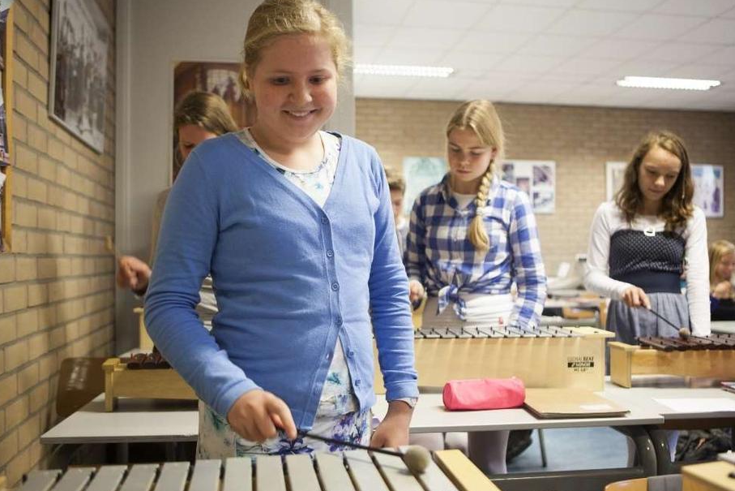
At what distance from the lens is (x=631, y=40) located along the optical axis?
6.82 meters

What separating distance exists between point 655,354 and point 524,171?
24.1ft

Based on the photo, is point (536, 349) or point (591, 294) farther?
point (591, 294)

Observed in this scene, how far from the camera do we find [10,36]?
209cm

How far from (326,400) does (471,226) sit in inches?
58.8

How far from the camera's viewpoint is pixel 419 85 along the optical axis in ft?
28.7

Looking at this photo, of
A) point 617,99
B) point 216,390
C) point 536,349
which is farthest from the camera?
point 617,99

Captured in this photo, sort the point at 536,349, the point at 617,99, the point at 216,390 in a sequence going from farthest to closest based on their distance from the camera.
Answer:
the point at 617,99 > the point at 536,349 > the point at 216,390

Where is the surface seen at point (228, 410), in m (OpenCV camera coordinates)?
(-0.24, 0.29, 1.15)

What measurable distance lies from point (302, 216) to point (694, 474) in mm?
839

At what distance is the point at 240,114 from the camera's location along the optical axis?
4.31 m

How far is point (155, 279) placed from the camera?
4.22ft

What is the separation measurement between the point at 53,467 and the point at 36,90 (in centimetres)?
137

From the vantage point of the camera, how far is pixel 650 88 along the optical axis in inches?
349

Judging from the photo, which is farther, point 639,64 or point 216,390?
point 639,64

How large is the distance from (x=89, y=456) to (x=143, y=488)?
2516 millimetres

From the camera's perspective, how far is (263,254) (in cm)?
132

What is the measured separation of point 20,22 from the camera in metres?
2.30

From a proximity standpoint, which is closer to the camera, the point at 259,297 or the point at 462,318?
the point at 259,297

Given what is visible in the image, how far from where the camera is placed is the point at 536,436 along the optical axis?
197 inches

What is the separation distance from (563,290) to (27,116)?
7266 millimetres

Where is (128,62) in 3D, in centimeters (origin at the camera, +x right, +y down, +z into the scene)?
(-148, -113, 409)

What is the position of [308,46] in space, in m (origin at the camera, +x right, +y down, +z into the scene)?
(-0.12, -0.40, 1.34)
